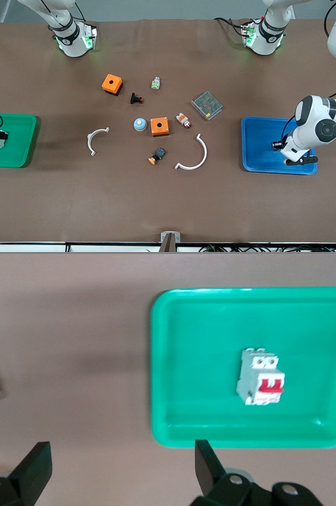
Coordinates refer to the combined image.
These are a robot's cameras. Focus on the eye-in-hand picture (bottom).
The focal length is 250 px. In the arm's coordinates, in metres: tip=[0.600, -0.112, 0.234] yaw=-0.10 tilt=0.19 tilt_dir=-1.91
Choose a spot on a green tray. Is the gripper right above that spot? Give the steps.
Green tray: pixel (188, 392)
Going straight down, the gripper lands at: (137, 348)
Gap right in the picture: about 0.084 m
Gap up in the picture: about -0.078 m
Picture right, in the arm's axes = (cos(yaw), sin(yaw)) = (cos(-0.10), sin(-0.10)) = (0.995, -0.100)
Picture up, in the arm's axes = (-sin(yaw), cos(yaw)) = (0.100, 0.995)
Move = gap right * picture right + gap up * picture up = 0.084 * (0.995, -0.100) + (-0.078) * (0.100, 0.995) = (0.076, -0.086) m
New position = tip + move = (0.600, -0.112) + (0.076, -0.086) = (0.676, -0.198) m
Distance to move = sqrt(0.076^2 + (-0.086)^2) = 0.115 m
Lined up (within 0.02 m)? 0.115 >= 0.02, so no
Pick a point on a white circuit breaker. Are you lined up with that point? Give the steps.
White circuit breaker: pixel (261, 385)
Going straight down, the gripper lands at: (137, 348)
Gap right in the picture: about 0.171 m
Gap up in the picture: about -0.035 m
Picture right, in the arm's axes = (cos(yaw), sin(yaw)) = (cos(-0.10), sin(-0.10)) = (0.995, -0.100)
Picture up, in the arm's axes = (-sin(yaw), cos(yaw)) = (0.100, 0.995)
Move = gap right * picture right + gap up * picture up = 0.171 * (0.995, -0.100) + (-0.035) * (0.100, 0.995) = (0.167, -0.052) m
New position = tip + move = (0.600, -0.112) + (0.167, -0.052) = (0.767, -0.164) m
Distance to move = sqrt(0.167^2 + (-0.052)^2) = 0.175 m
Lined up (within 0.02 m)? 0.175 >= 0.02, so no
